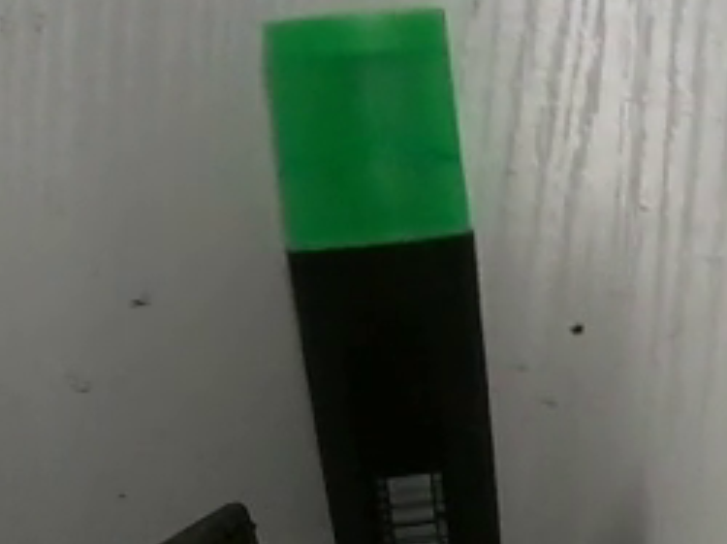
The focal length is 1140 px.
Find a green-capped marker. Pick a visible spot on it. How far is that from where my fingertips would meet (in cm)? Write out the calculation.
Where the fingertips would meet: pixel (487, 537), depth ≈ 14.9 cm
Green-capped marker: pixel (391, 365), depth ≈ 16.8 cm
Forward = object depth − fingertip depth = 16.8 − 14.9 = 1.9 cm
Right of the fingertips ≈ -1.5 cm
Down from the fingertips ≈ -2.3 cm
Distance = √(forward² + right² + down²) = √(1.9² + (-1.5)² + (-2.3)²) = 3.3 cm
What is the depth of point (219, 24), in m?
0.169
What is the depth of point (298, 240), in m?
0.163
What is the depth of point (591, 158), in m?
0.177
